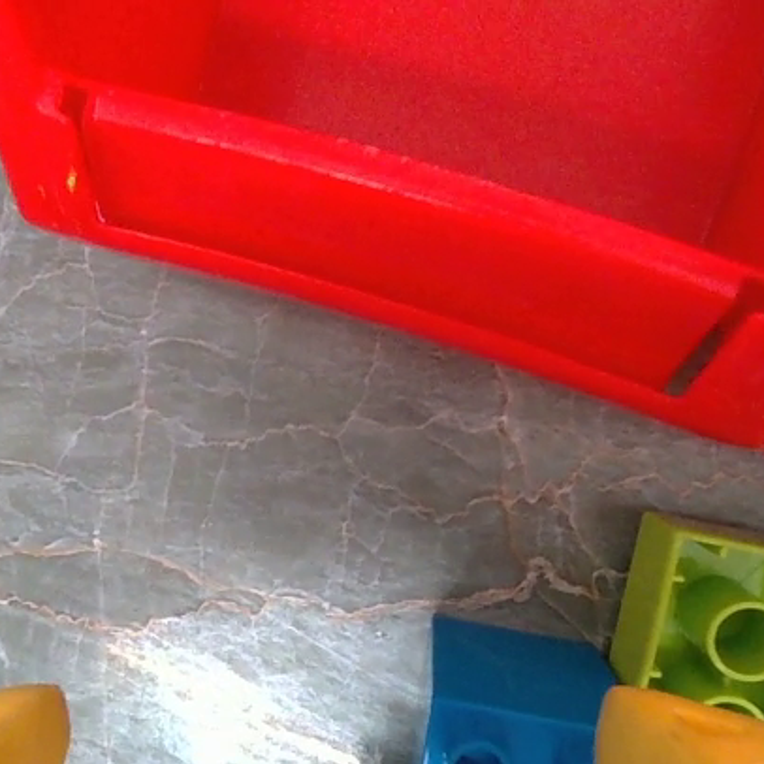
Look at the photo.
The correct sideways move for the gripper to avoid the red tray at pixel (653, 206) is to the left.
Horizontally, the green lego at pixel (746, 621) falls on this side of the gripper in the photo: right
The vertical direction in the picture that takes the red tray at pixel (653, 206) to the green lego at pixel (746, 621) is down.
